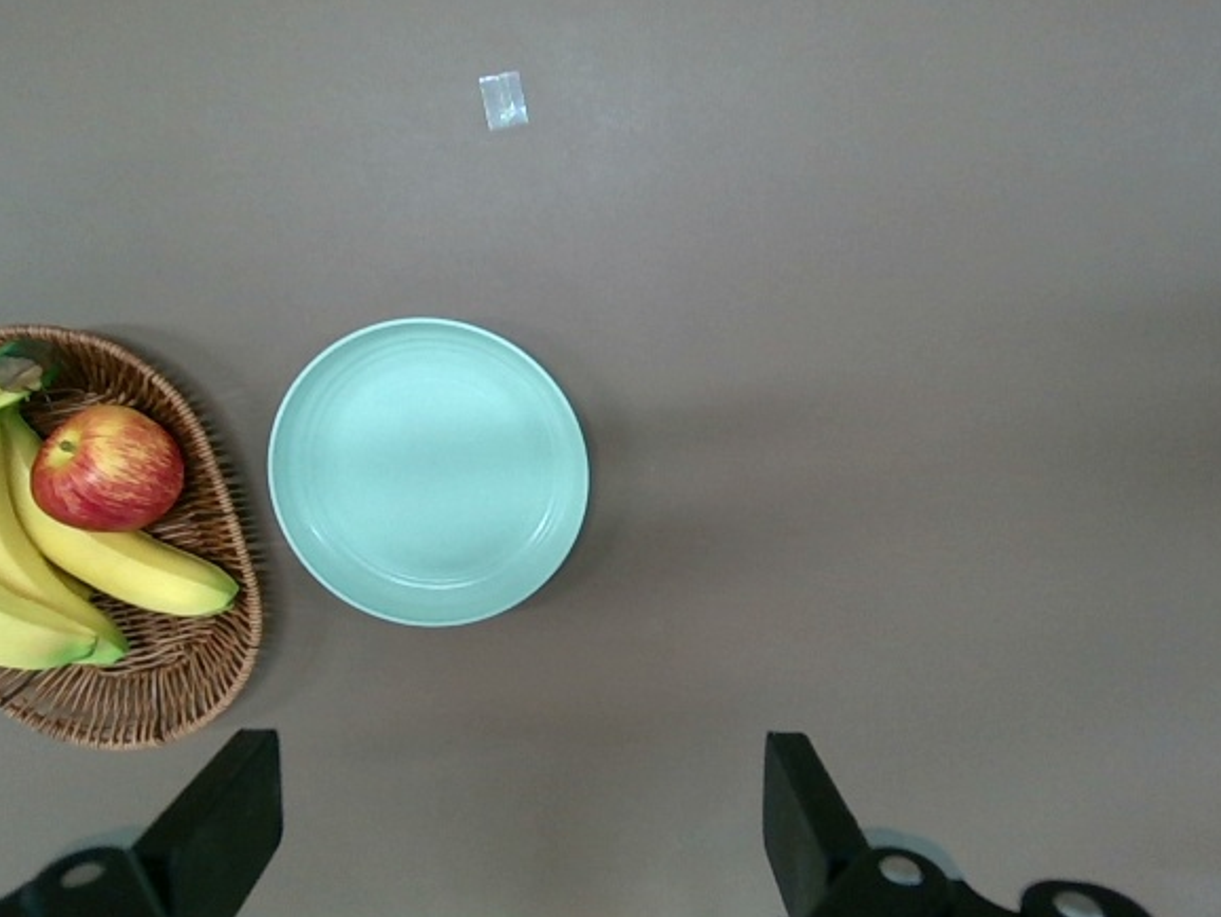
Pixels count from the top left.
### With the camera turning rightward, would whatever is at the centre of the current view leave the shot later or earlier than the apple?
later

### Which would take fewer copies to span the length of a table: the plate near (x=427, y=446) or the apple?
the plate

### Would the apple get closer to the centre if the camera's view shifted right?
no

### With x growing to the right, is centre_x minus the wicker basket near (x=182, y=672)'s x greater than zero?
yes

